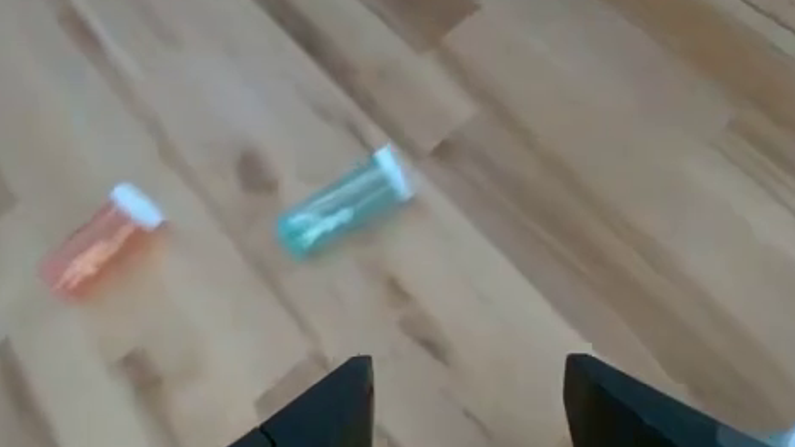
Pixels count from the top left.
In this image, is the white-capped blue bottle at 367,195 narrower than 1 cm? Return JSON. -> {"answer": false}
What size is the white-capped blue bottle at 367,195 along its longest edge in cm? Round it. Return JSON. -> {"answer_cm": 7}
